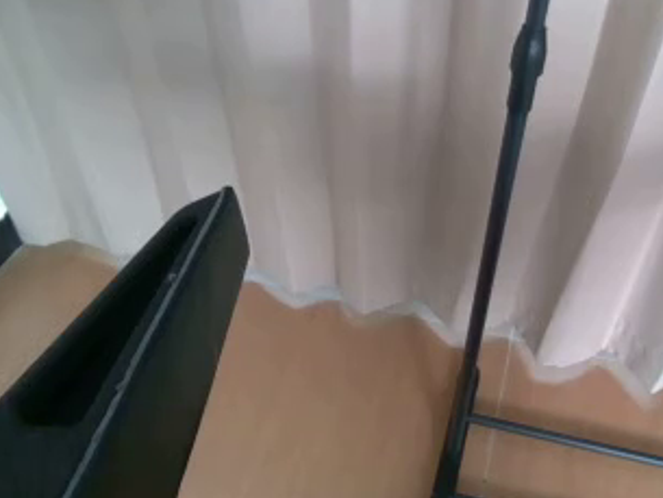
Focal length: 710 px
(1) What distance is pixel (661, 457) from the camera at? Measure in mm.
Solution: 1238 millimetres.
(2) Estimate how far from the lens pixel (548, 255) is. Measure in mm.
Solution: 1231 millimetres.
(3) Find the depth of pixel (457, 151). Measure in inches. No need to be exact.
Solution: 46 inches.
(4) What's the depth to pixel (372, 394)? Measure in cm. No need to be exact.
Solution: 138 centimetres.
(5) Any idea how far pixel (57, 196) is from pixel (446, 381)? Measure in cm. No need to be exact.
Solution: 88 centimetres.
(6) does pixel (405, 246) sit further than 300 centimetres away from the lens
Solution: No.
